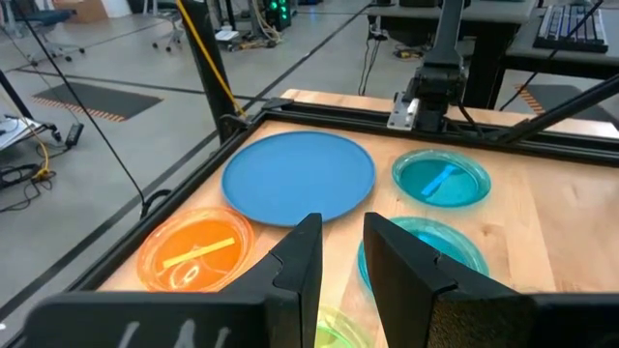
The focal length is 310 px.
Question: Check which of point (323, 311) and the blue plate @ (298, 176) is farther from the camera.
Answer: the blue plate @ (298, 176)

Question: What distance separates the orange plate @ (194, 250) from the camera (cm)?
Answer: 44.1 cm

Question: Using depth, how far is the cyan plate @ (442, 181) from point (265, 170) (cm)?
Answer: 31.0 cm

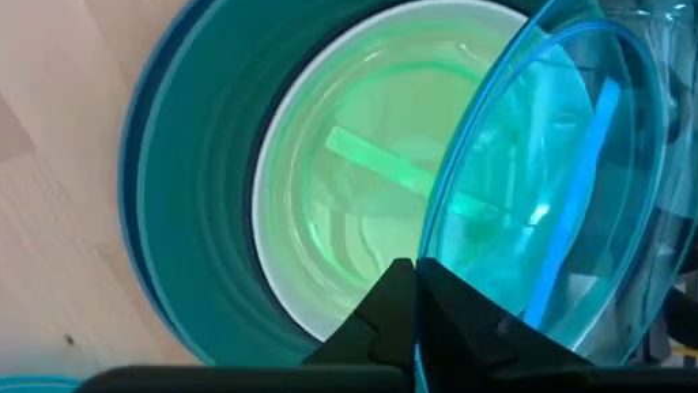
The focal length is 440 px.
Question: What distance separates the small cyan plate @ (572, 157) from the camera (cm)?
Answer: 14.7 cm

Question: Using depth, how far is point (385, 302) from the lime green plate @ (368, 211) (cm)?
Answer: 14.5 cm

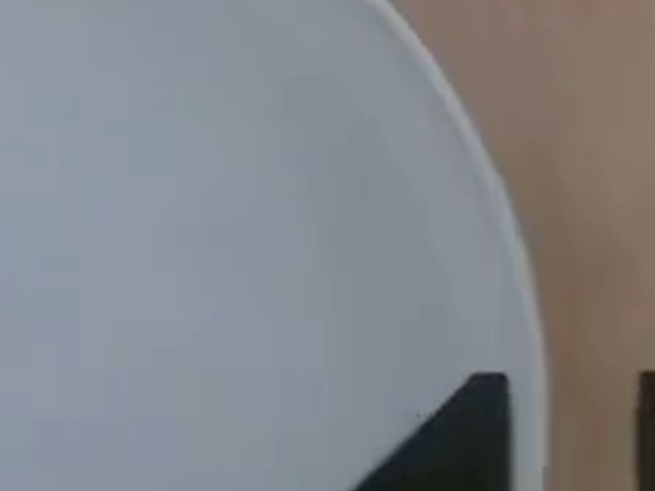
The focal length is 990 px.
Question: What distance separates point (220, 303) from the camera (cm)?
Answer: 16.2 cm

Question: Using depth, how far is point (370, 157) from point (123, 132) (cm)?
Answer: 3.9 cm

